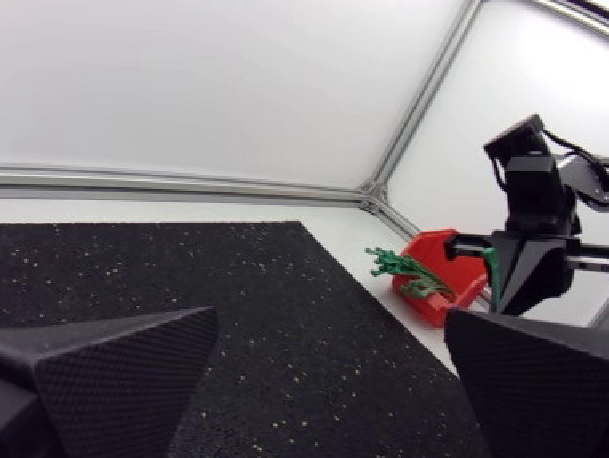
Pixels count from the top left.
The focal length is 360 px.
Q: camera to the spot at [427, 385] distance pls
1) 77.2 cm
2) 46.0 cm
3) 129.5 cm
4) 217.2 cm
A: 2
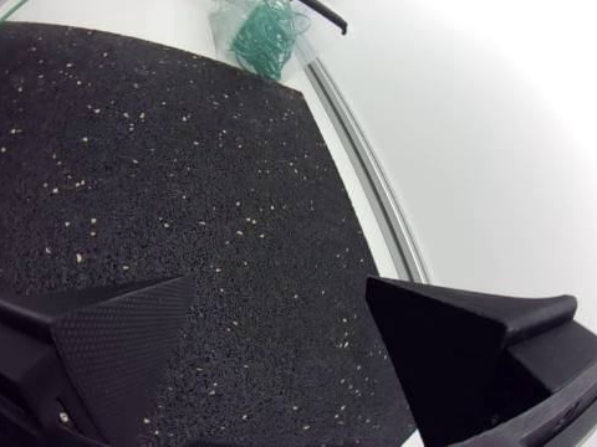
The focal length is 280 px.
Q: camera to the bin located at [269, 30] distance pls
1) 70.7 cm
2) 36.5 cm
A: 2
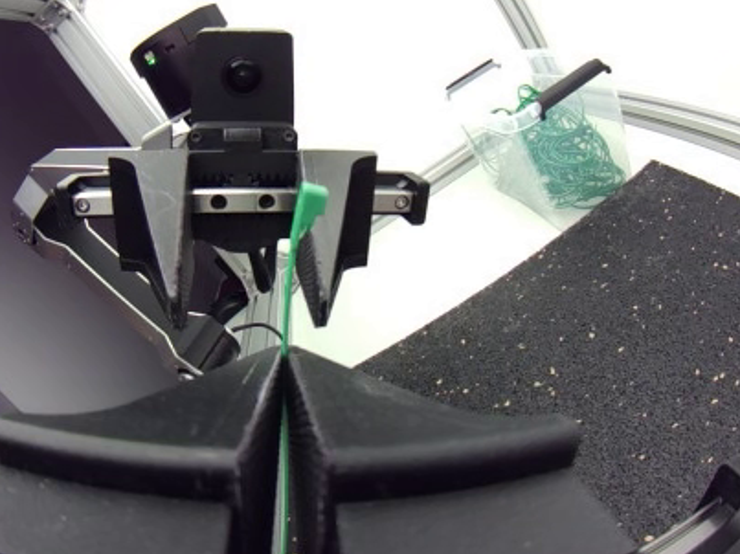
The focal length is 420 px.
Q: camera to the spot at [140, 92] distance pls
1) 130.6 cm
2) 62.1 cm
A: 2
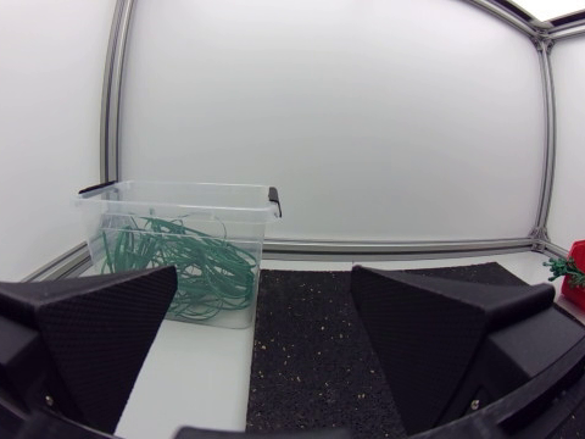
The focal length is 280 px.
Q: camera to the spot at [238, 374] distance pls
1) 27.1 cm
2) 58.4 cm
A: 1
